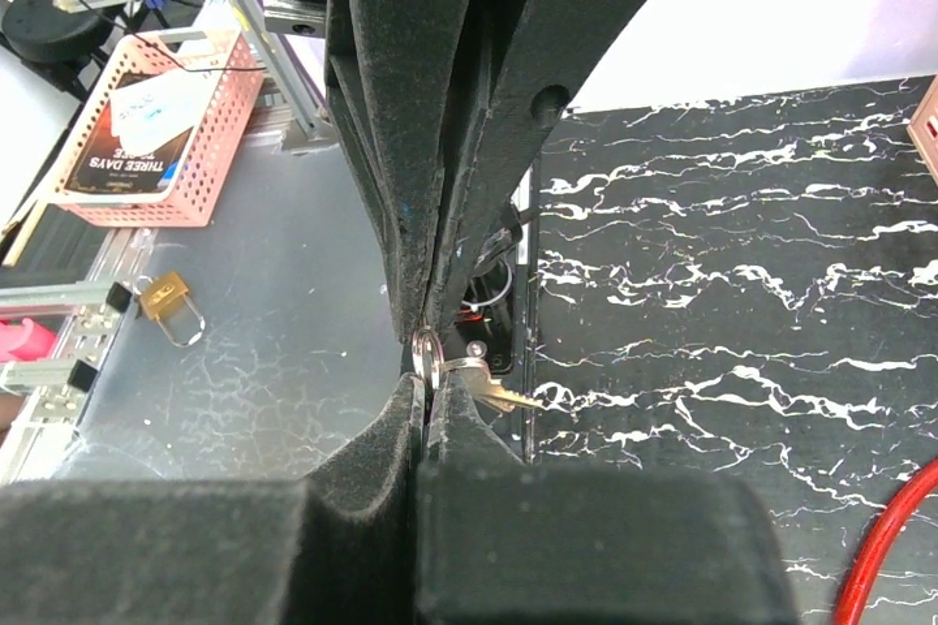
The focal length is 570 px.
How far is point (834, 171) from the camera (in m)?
0.572
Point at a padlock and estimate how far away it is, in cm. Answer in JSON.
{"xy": [163, 296], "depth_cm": 67.5}
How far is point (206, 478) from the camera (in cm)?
55.3
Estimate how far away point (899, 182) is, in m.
0.549
